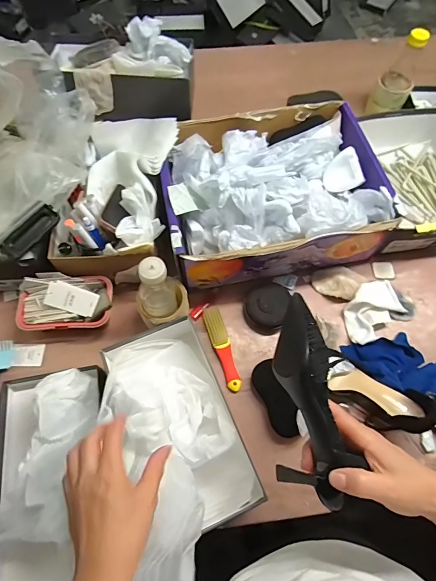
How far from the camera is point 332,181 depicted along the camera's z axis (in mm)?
707

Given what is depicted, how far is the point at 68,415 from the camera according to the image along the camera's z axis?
521mm

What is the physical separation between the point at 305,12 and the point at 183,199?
200.4 cm

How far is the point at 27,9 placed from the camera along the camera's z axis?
2108 mm

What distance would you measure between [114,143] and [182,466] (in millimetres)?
644

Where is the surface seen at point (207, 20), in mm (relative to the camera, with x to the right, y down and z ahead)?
(-55, -1476, 1916)

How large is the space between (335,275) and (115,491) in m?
0.545

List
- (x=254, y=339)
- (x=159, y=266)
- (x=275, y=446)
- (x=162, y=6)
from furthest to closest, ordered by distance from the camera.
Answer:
(x=162, y=6) > (x=254, y=339) > (x=275, y=446) > (x=159, y=266)

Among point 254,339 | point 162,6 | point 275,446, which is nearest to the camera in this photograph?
point 275,446

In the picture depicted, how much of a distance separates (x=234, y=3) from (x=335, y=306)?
2022 millimetres

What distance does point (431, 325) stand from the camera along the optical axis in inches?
26.46

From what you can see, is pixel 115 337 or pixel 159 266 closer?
pixel 159 266

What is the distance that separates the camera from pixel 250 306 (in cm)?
66.1

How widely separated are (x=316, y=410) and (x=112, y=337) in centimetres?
44.6

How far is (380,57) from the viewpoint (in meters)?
1.007

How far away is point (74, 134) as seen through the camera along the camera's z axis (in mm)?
645

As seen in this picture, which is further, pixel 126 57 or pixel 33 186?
pixel 126 57

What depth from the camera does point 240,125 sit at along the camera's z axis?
28.19 inches

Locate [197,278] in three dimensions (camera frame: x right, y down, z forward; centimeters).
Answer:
(-3.9, -2.2, 65.6)

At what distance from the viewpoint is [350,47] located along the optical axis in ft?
3.362

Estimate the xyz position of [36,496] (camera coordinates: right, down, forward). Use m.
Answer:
(-0.245, 0.278, 0.473)

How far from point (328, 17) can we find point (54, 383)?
8.022 feet
